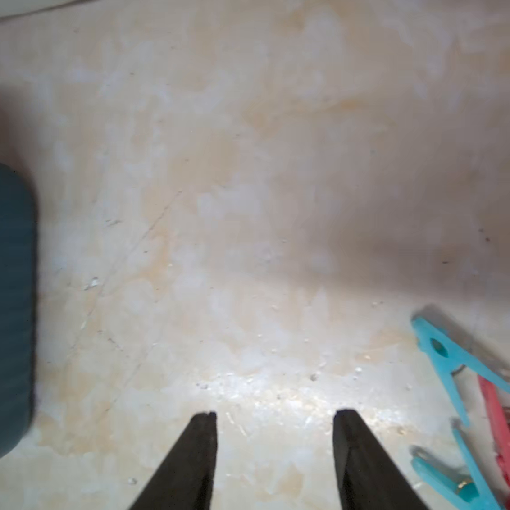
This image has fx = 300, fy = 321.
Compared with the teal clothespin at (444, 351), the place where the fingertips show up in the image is lower.
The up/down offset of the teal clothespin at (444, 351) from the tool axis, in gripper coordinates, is 2.2 cm down.
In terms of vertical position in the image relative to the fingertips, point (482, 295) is further up.
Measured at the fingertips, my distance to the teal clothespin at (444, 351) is 11.0 cm.
